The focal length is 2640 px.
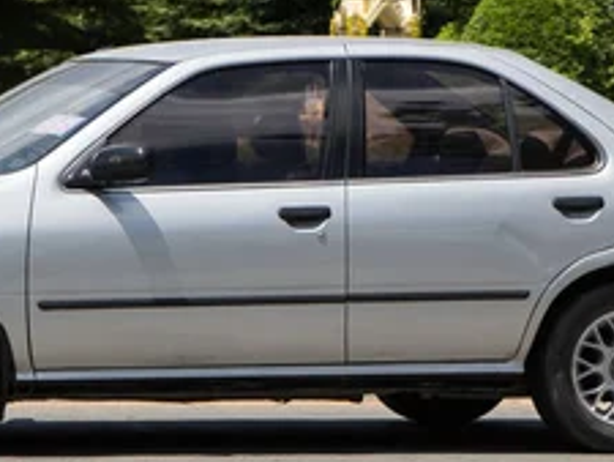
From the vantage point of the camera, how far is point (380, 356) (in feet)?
34.0

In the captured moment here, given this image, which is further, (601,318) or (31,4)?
(31,4)

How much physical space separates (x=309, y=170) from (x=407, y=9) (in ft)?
42.1

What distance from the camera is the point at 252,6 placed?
166ft

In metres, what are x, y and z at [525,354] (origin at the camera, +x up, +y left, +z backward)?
(-0.49, -0.87, -10.64)

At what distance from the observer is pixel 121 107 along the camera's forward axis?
33.4 feet

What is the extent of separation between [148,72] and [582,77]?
36.3ft

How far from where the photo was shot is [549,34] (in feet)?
67.8

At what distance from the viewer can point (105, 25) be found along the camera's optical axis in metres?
45.6

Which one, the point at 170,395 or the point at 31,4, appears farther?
the point at 31,4

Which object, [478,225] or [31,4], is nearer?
[478,225]

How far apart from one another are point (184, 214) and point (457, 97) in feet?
4.33

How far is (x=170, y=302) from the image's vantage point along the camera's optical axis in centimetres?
1002

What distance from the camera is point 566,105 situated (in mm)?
10797

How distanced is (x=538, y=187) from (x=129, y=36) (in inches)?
1440

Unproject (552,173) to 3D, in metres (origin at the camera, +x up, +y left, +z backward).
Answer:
(0.23, -0.99, -10.66)

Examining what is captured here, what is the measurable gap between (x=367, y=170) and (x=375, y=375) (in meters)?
0.80

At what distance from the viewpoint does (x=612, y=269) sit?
1070cm

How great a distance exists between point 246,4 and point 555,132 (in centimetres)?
4026

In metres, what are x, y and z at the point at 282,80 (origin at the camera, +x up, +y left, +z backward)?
(0.60, 0.10, -10.49)

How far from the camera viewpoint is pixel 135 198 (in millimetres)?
10031
